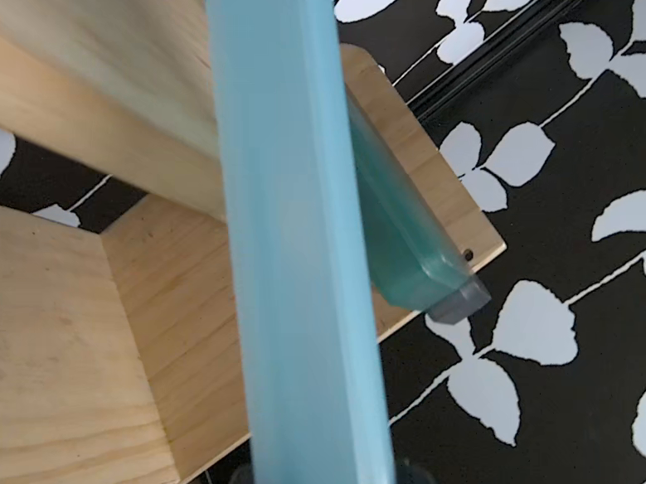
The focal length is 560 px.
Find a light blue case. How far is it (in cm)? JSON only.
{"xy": [303, 288], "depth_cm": 8.0}
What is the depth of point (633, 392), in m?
0.659
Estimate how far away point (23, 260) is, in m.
0.382
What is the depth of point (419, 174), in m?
0.379
